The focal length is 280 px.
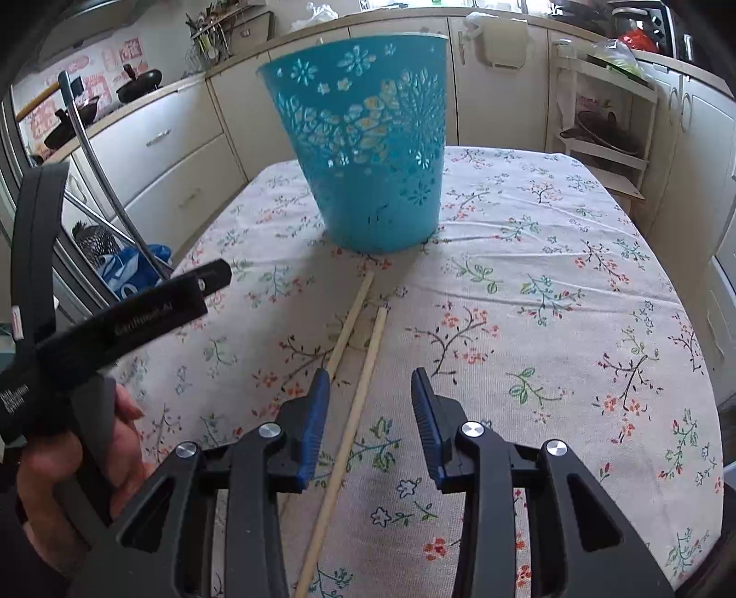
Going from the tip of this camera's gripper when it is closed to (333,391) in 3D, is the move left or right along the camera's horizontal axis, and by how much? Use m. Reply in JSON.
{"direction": "left", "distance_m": 0.021}

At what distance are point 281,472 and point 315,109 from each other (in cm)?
17.3

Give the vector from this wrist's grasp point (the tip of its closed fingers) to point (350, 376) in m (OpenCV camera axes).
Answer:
(-0.012, 0.002, 0.029)

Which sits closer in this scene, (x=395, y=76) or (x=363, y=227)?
(x=395, y=76)

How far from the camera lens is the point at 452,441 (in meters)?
0.08

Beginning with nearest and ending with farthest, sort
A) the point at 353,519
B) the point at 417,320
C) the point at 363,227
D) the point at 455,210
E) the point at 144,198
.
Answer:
the point at 353,519, the point at 417,320, the point at 363,227, the point at 455,210, the point at 144,198

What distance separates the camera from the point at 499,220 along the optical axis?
0.23 m

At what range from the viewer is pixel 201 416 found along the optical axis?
0.15 meters

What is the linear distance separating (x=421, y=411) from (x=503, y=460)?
0.04m

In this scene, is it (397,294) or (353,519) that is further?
(397,294)

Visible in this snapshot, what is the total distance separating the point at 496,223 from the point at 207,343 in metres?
0.26

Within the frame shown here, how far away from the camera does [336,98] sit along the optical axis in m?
0.12

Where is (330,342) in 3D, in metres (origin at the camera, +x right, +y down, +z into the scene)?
(-0.025, 0.021, 0.175)

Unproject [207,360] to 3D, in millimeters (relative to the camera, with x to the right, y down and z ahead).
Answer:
(-117, 38, 178)

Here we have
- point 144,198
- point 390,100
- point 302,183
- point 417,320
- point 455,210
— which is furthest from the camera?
point 144,198

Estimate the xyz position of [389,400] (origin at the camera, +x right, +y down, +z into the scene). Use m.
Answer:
(0.010, 0.049, 0.144)

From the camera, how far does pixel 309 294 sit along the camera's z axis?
206 mm

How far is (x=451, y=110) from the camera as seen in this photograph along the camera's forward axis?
0.88 metres

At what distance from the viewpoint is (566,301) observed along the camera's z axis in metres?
0.16

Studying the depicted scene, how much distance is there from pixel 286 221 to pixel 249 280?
87 mm

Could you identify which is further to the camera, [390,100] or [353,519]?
[390,100]

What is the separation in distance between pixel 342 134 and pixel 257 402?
6.55 inches

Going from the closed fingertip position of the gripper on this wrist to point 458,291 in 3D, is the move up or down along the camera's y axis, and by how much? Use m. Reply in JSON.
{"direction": "up", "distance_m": 0.048}

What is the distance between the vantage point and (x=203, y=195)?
112.3 centimetres

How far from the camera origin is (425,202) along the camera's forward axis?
198mm

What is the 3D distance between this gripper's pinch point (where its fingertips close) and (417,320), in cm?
6.2

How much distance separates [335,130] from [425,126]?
0.186ft
